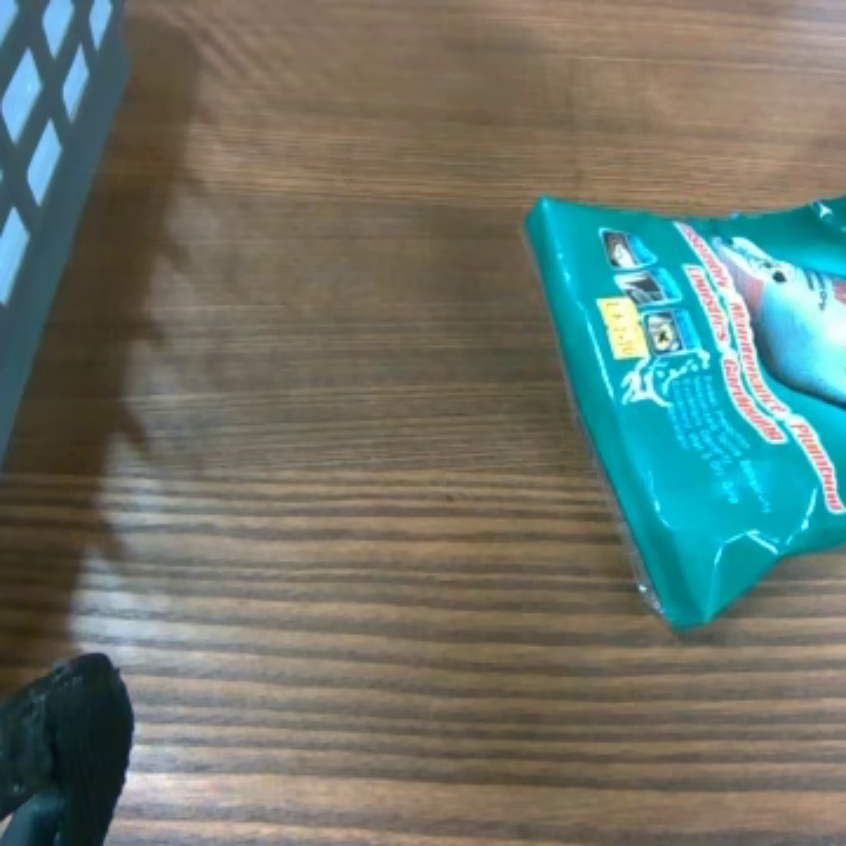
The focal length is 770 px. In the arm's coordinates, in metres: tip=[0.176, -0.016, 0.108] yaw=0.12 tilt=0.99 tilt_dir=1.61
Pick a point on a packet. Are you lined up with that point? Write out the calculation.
Packet: pixel (800, 403)
Going straight down, the gripper lands at: (461, 783)
Offset right in the image ≈ 0.109 m
Offset up in the image ≈ 0.119 m
Image right, in the arm's axes = (cos(yaw), sin(yaw)) = (cos(0.12), sin(0.12)) = (0.993, 0.120)
Image up, in the arm's axes = (-sin(yaw), cos(yaw)) = (-0.120, 0.993)
Move = offset right × image right + offset up × image up = 0.109 × (0.993, 0.120) + 0.119 × (-0.120, 0.993) = (0.094, 0.131) m
Target = tip + move = (0.176, -0.016) + (0.094, 0.131) = (0.270, 0.115) m
Length of the move = √(0.094² + 0.131²) = 0.161 m
Lined up (within 0.02 m)? 0.161 ≥ 0.02, so no
